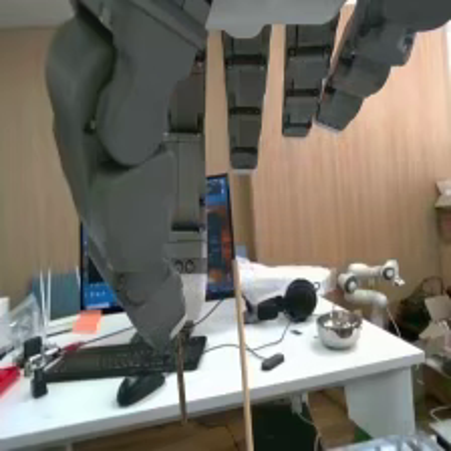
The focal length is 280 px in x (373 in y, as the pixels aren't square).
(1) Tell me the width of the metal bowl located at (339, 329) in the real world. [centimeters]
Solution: 9.6 centimetres
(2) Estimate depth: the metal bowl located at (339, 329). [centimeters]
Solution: 67.7 centimetres
